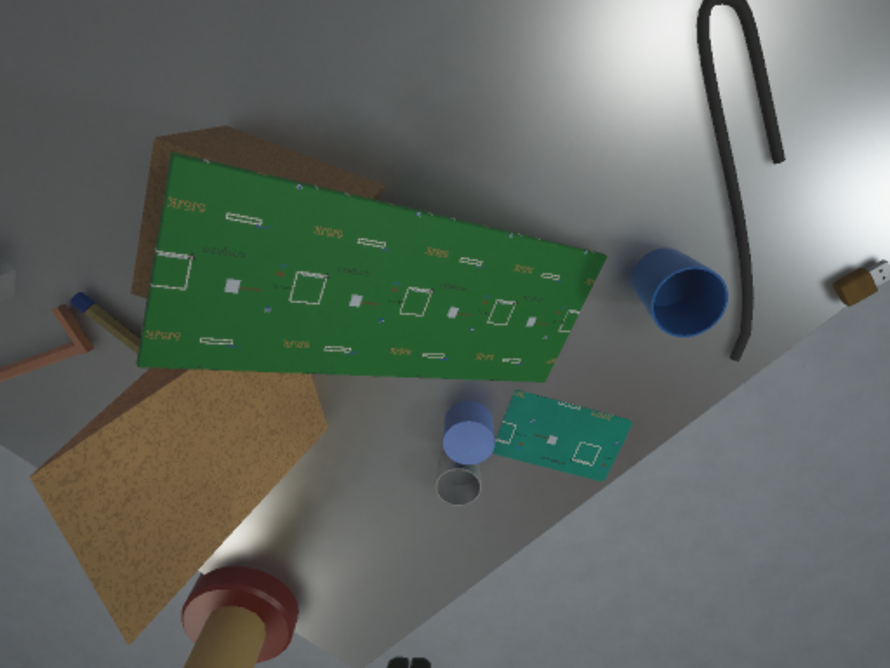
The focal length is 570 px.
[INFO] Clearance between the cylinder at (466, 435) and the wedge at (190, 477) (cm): 8cm
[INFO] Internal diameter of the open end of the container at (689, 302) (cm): 4cm
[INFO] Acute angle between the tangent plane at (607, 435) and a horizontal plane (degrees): 0 deg
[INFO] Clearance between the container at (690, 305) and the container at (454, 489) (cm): 15cm
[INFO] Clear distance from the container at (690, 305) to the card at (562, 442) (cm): 8cm
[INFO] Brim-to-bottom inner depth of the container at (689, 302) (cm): 4cm
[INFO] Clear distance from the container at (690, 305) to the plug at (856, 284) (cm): 8cm
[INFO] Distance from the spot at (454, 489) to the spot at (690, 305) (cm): 20cm
